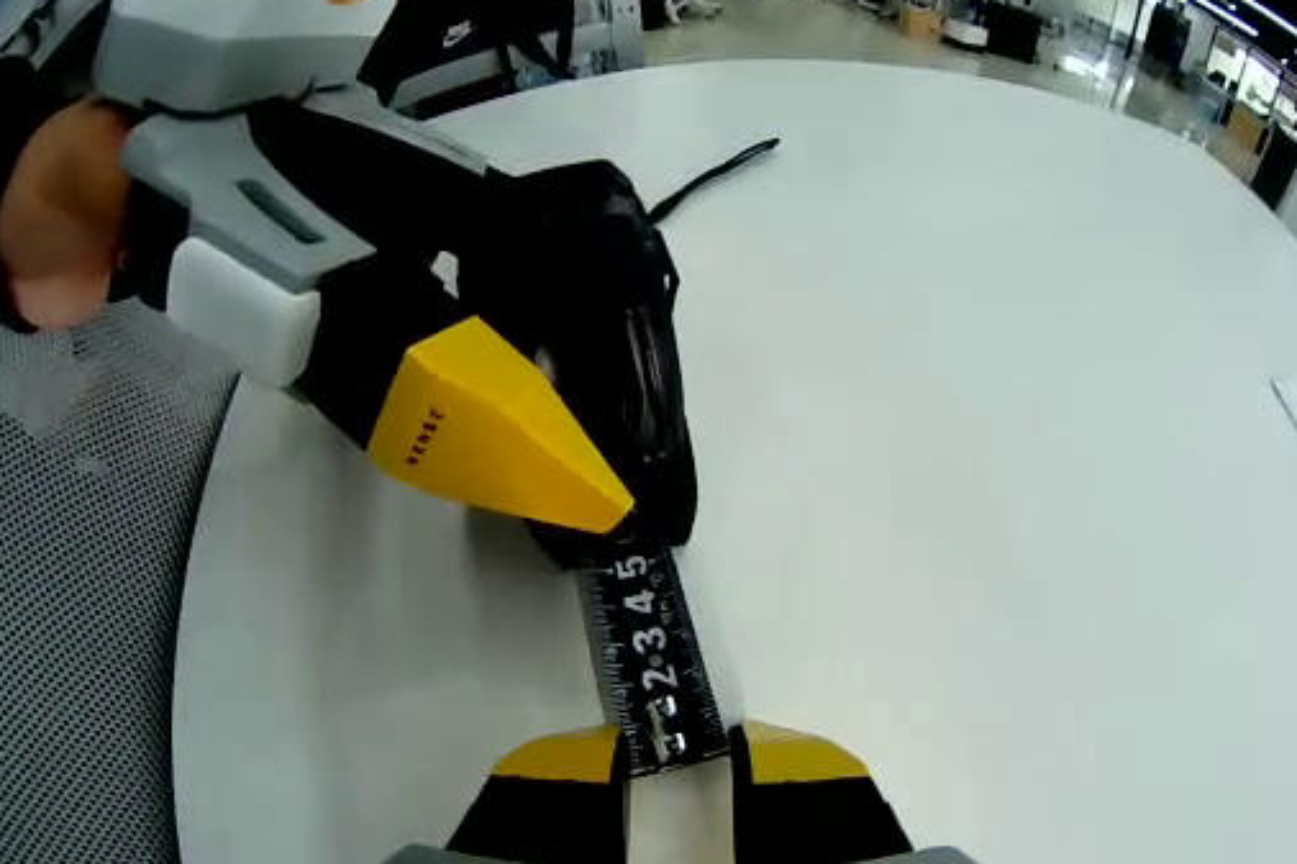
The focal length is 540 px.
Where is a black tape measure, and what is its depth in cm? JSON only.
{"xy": [647, 649], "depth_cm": 11.9}
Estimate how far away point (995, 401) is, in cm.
17.4
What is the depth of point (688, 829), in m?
0.11
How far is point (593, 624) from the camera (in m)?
0.13
